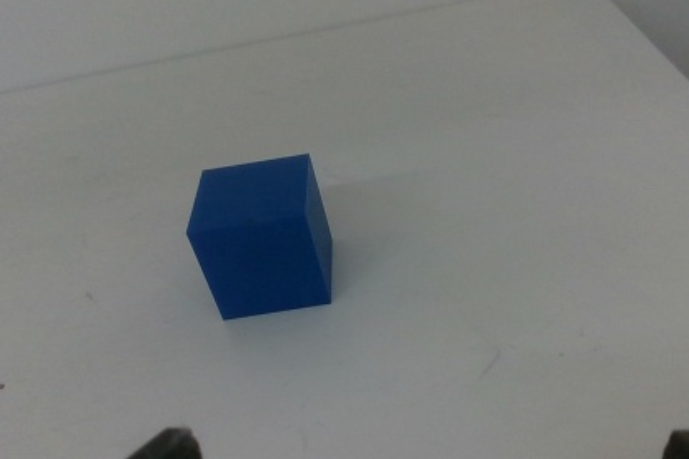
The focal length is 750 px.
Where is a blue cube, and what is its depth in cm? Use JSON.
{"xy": [257, 231], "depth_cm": 31.2}
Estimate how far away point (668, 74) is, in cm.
46.2
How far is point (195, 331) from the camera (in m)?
0.343
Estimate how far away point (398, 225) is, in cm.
38.3
